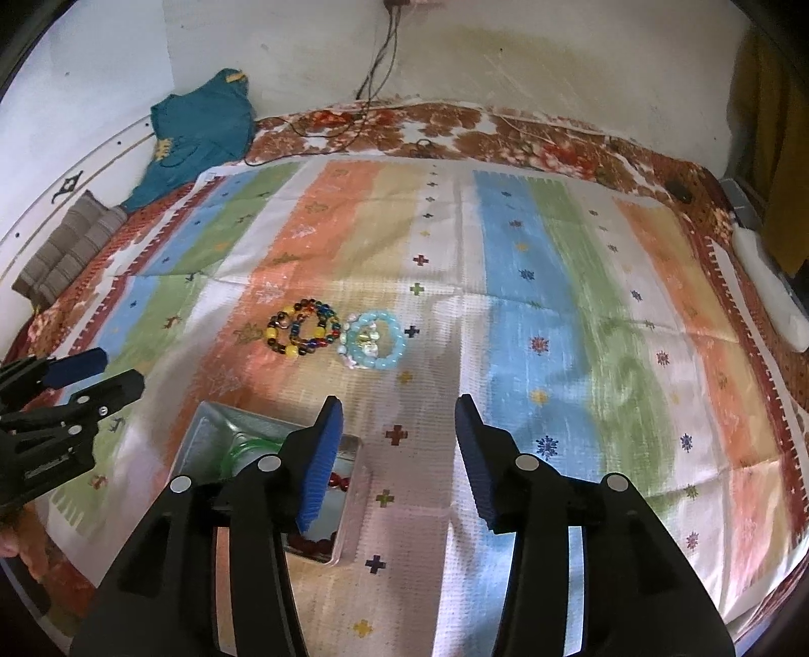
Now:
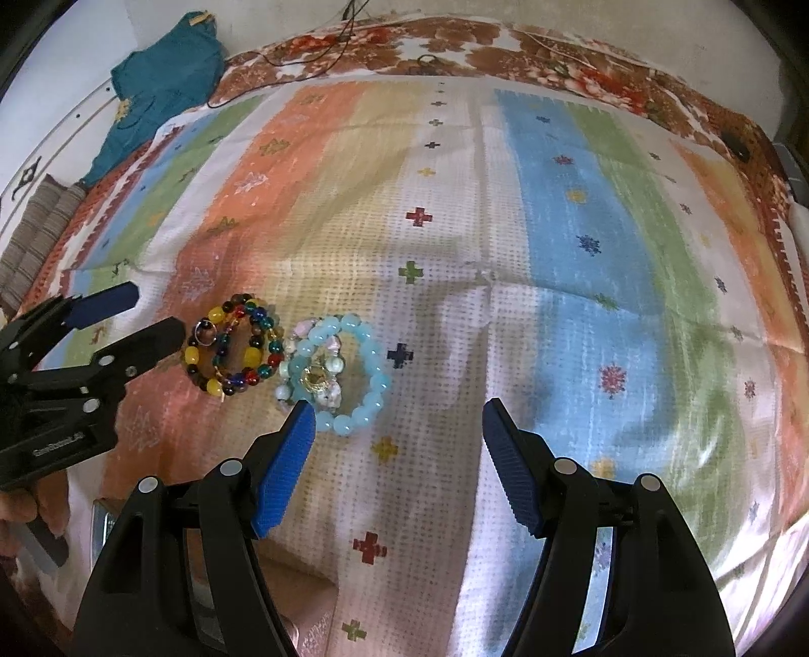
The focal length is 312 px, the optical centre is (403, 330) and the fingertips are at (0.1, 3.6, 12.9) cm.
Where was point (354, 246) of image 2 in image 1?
[383, 275]
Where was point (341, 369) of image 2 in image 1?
[378, 337]
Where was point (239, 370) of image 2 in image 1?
[312, 338]
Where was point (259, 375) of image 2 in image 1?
[326, 340]
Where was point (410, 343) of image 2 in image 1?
[417, 325]
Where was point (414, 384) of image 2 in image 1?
[420, 345]
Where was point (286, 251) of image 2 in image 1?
[339, 276]
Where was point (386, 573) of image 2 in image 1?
[407, 449]
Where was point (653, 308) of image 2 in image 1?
[570, 309]
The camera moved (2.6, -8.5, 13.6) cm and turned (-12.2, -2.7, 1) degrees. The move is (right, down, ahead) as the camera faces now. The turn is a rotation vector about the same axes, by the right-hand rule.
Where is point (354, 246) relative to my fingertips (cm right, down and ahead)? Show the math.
Same point in image 1: (383, 275)
Lens distortion: small
With the camera's turn undone = (383, 275) rotated by (12.2, 2.7, -1) degrees = (395, 203)
Shift in y = 203 − 246 = -43 px
Pixels from centre = 203 − 330 = -127 px
Depth = (focal length × move down − pixels from centre × move ahead) ÷ shift = (312 × (-8.5) − (-127) × 13.6) ÷ (-43) = (-2652 − (-1727.2)) ÷ (-43) = -924.8 ÷ (-43) = 21.5 cm
Right of the camera ≈ -3.5 cm
Down from the camera ≈ -6.0 cm
From the fingertips = (right, down, depth) − fingertips = (-3.5, -6.0, 21.5) − (0.1, 3.6, 12.9) = (-3.6, -9.6, 8.6) cm
Between the fingers? no
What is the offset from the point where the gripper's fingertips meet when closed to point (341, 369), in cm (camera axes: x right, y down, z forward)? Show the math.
Same point in image 1: (378, 337)
Lens distortion: small
With the camera's turn undone = (378, 337) rotated by (12.2, 2.7, -1) degrees = (392, 270)
Shift in y = 270 − 369 = -99 px
Pixels from centre = 270 − 330 = -60 px
Depth = (focal length × move down − pixels from centre × move ahead) ÷ shift = (312 × (-8.5) − (-60) × 13.6) ÷ (-99) = (-2652 − (-816)) ÷ (-99) = -1836 ÷ (-99) = 18.5 cm
Right of the camera = (x − centre x) × depth ÷ focal length = (341 − 403) × 18.5 ÷ 312 = -3.7 cm
Down from the camera = (y − centre y) × depth ÷ focal length = (369 − 330) × 18.5 ÷ 312 = 2.3 cm
From the fingertips = (right, down, depth) − fingertips = (-3.7, 2.3, 18.5) − (0.1, 3.6, 12.9) = (-3.8, -1.3, 5.6) cm
Between the fingers? no
